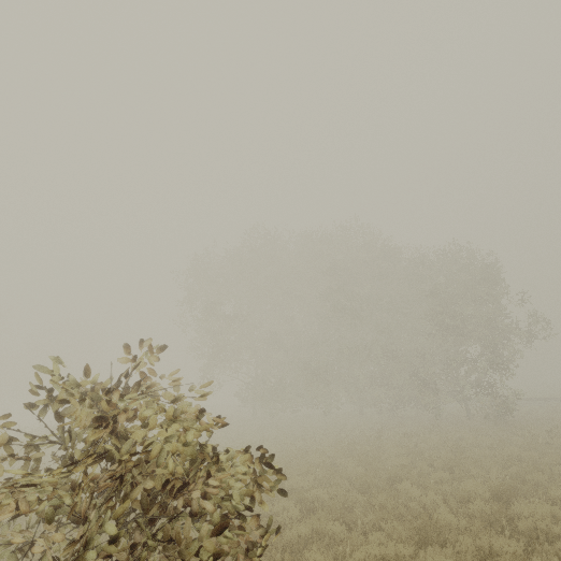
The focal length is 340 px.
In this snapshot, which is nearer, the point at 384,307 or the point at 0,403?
the point at 384,307

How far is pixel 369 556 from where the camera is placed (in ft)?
19.9

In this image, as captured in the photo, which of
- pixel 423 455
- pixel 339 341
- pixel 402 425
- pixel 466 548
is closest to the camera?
pixel 466 548

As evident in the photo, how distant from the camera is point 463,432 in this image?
16190 millimetres

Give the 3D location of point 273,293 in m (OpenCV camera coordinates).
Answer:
(-0.51, 1.30, 30.24)

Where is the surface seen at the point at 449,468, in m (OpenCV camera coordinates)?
(5.86, 6.50, 11.11)

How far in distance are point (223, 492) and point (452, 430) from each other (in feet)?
57.9

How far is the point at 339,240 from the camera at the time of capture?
30.9 metres

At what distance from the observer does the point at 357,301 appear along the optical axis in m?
24.0

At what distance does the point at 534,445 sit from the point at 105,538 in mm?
14801

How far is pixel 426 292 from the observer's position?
907 inches

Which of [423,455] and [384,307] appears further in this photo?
[384,307]

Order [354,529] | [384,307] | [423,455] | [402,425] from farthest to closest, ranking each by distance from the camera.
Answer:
[384,307], [402,425], [423,455], [354,529]

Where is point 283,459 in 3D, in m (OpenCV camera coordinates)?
(0.15, 7.74, 14.30)

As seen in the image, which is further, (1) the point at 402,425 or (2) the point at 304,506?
(1) the point at 402,425

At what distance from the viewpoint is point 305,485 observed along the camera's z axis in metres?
9.96

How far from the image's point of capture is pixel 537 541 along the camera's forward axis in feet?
20.2

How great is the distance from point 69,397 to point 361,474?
969 centimetres

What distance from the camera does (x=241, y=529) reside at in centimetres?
415

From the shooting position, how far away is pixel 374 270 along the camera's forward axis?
2679cm

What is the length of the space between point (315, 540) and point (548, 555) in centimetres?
410

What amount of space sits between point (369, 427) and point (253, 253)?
1743 centimetres

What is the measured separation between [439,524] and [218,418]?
577 centimetres
